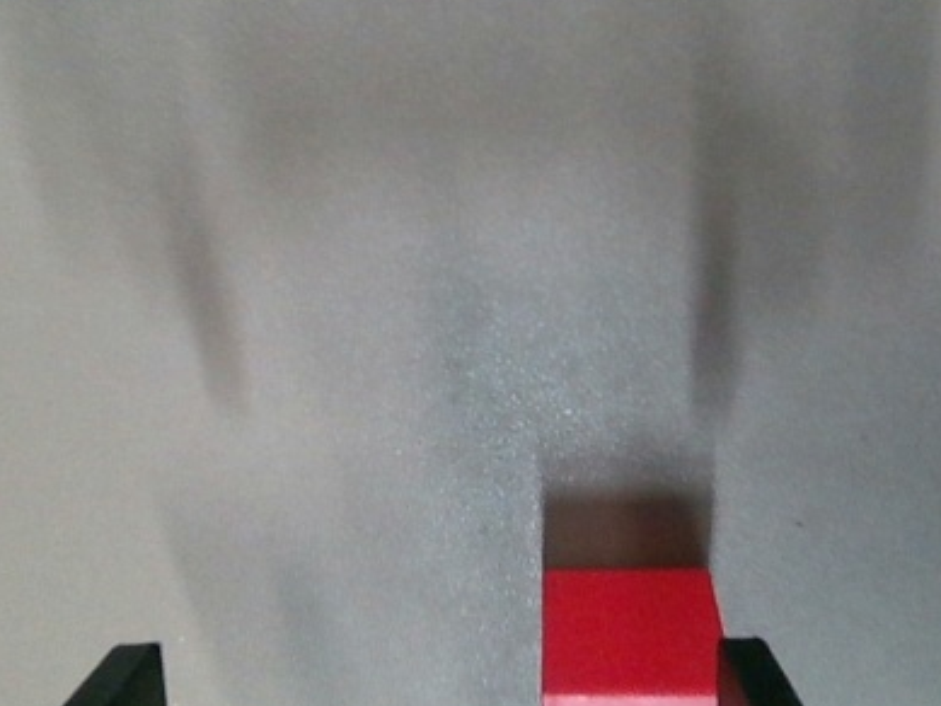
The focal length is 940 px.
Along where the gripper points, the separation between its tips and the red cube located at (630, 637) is 1.4cm.
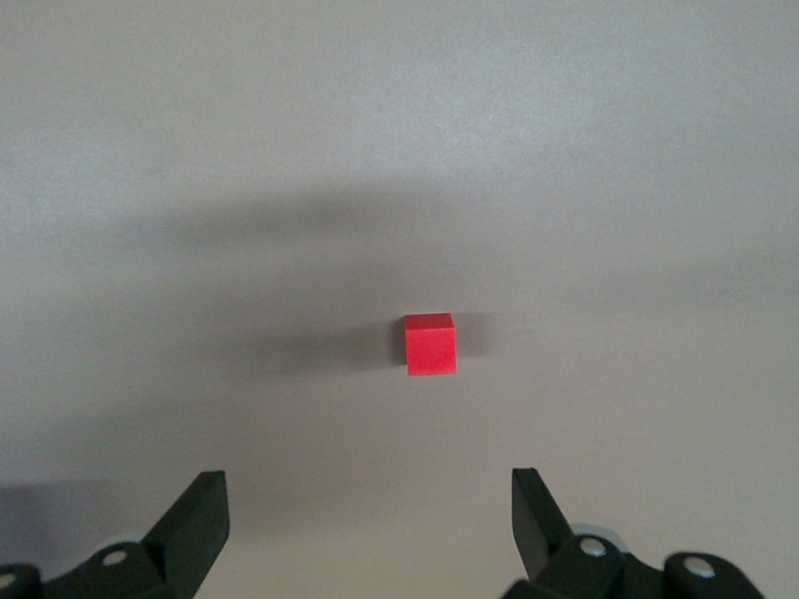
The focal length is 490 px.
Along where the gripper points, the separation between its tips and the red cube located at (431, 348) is 18.0cm.
